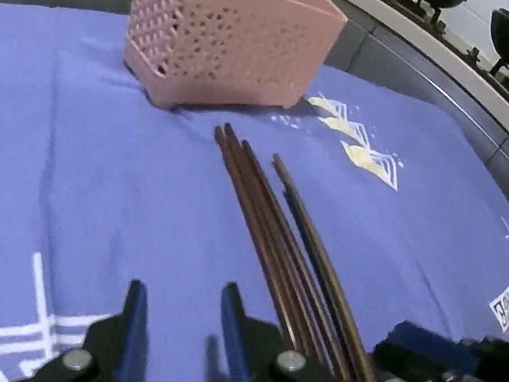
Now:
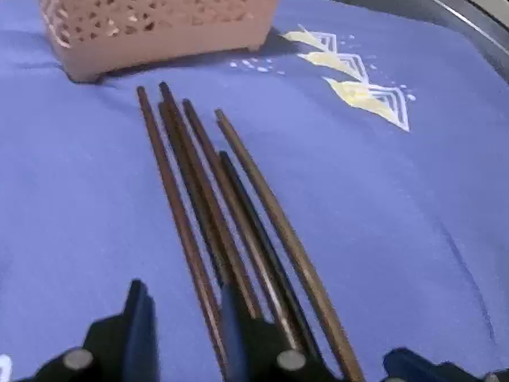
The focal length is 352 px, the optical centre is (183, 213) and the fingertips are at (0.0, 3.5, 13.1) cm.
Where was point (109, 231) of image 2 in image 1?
[201, 236]
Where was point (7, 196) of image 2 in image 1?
[115, 189]
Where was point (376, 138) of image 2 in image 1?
[373, 193]
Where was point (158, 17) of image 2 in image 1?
[232, 70]
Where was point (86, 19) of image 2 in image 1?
[185, 59]
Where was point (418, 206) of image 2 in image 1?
[401, 247]
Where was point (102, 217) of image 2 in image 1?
[195, 222]
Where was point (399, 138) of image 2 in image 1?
[390, 195]
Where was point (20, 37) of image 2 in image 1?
[96, 52]
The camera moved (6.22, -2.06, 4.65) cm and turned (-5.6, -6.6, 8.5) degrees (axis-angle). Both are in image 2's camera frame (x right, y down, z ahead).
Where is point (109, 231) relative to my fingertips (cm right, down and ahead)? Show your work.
In image 1: (201, 236)
Lens distortion: small
With the camera's turn undone = (201, 236) rotated by (5.6, 6.6, -8.5) degrees = (243, 196)
Disparity in x = 243 - 109 = 134 px
Pixels from centre = 243 - 183 = 60 px
Depth = (focal length · move right - pixels from centre · move ahead) / disparity = (352 · 6.22 - 60 · 4.65) / 134 = (2189.44 - 279) / 134 = 1910.44 / 134 = 14.3 cm
Right of the camera = (x - centre x) · depth / focal length = (109 - 183) · 14.3 / 352 = -3.0 cm
Down from the camera = (y - centre y) · depth / focal length = (231 - 213) · 14.3 / 352 = 0.7 cm
From the fingertips = (right, down, depth) - fingertips = (-3.0, 0.7, 14.3) - (0.0, 3.5, 13.1) = (-3.0, -2.8, 1.2) cm
Between the fingers? no
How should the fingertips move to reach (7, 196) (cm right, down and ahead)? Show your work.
In image 1: (115, 189)
Lens distortion: too large to triangulate
Depth ≈ 14.8 cm
Right of the camera ≈ -8.1 cm
Down from the camera ≈ -0.8 cm
From the fingertips = (right, down, depth) - fingertips = (-8.1, -0.8, 14.8) - (0.0, 3.5, 13.1) = (-8.1, -4.3, 1.7) cm
Between the fingers? no
